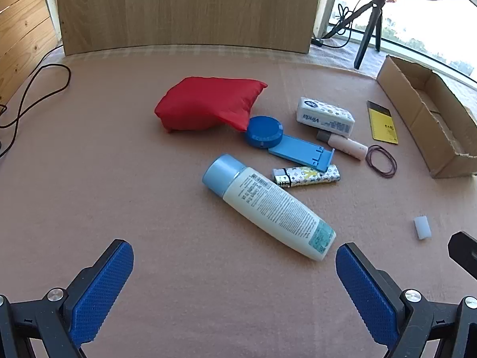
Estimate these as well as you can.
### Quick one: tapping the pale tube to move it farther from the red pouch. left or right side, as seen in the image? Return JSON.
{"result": "left"}

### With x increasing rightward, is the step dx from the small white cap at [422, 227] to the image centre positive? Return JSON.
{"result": "no"}

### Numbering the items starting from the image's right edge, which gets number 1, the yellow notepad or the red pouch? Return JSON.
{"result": "the yellow notepad"}

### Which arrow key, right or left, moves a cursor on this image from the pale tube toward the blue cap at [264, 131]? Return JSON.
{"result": "left"}

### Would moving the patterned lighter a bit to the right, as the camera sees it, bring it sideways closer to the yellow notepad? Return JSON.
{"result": "yes"}

